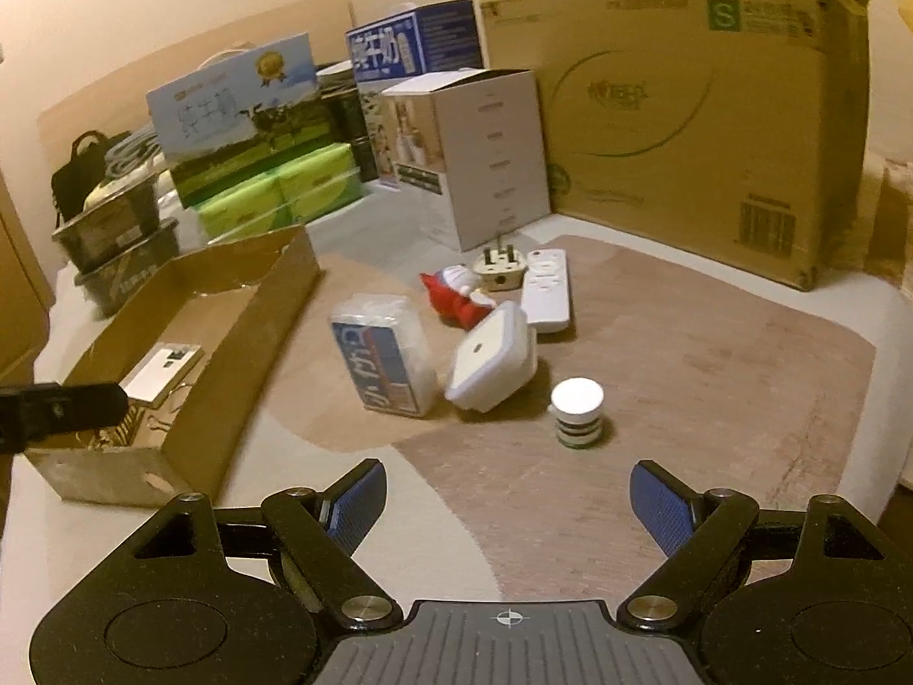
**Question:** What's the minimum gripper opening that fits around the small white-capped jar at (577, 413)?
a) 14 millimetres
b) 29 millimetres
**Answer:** b

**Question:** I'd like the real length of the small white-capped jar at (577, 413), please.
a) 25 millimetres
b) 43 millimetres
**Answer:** b

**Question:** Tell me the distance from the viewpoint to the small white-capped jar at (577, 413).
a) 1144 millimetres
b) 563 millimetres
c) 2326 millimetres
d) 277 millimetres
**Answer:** d

